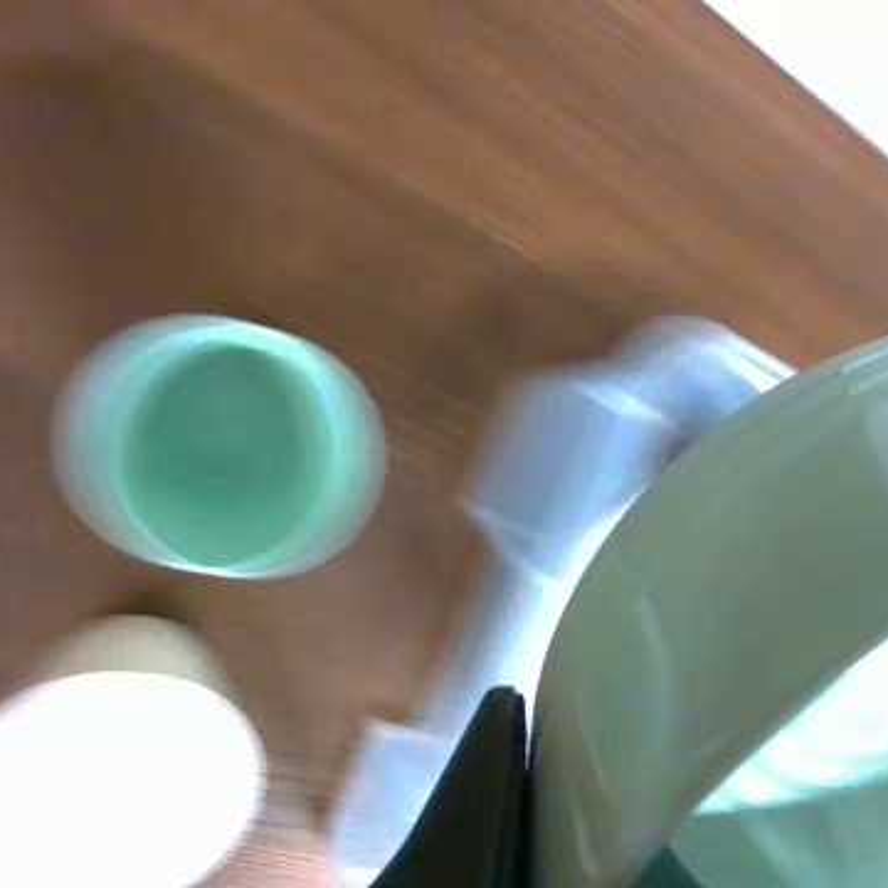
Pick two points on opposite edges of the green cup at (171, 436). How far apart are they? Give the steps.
True size ≈ 12.2 cm
Opposite edges: (57, 414), (381, 479)
Size in pixels = √((381 - 57)² + (479 - 414)²) = 330 px
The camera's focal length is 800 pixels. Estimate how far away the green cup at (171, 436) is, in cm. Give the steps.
Depth = focal length × true size / size in pixels = 800 × 12.2 / 330 = 29.6 cm
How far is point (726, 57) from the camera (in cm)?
38.1
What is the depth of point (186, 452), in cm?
30.3
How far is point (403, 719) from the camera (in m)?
0.358
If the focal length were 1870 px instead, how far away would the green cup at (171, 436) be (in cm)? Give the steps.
Depth = focal length × true size / size in pixels = 1870 × 12.2 / 330 = 69.1 cm
